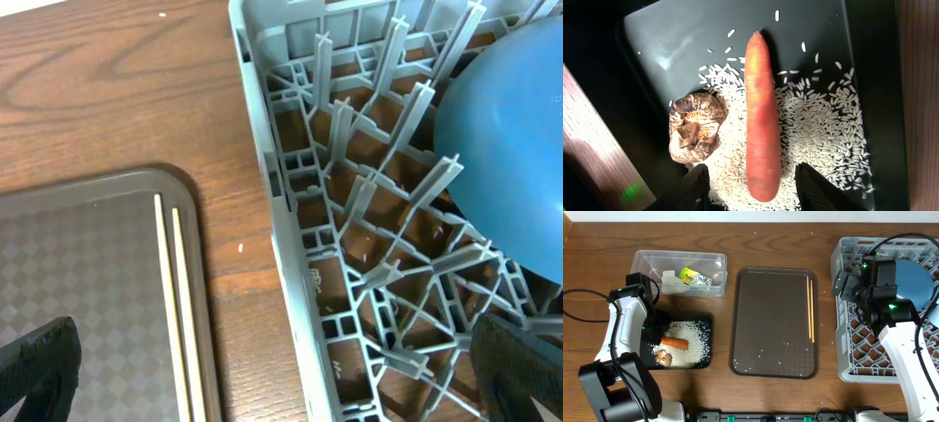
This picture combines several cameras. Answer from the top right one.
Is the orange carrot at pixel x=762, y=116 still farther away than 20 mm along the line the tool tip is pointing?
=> yes
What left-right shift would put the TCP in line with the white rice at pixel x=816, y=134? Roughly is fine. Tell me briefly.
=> 55 mm right.
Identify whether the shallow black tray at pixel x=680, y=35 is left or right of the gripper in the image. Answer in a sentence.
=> I'd say left.
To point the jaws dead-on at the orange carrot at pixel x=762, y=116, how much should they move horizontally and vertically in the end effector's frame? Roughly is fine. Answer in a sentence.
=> Shift it 8 mm right and 3 mm up.
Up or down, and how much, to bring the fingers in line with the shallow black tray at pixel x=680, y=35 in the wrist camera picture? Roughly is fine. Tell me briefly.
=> 57 mm up in the wrist view.
